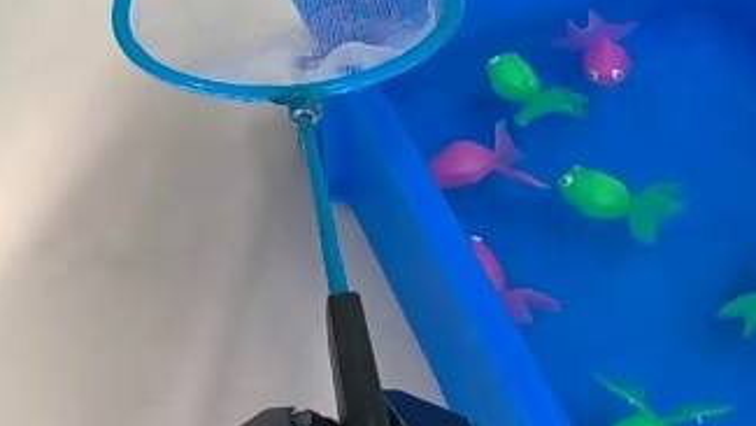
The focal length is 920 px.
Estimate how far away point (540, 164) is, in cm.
31.2
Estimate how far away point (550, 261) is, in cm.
29.1
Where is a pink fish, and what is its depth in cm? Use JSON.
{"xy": [608, 64], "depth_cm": 32.3}
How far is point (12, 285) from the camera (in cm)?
32.9
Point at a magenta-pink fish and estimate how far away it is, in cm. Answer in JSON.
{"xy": [464, 161], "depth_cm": 30.0}
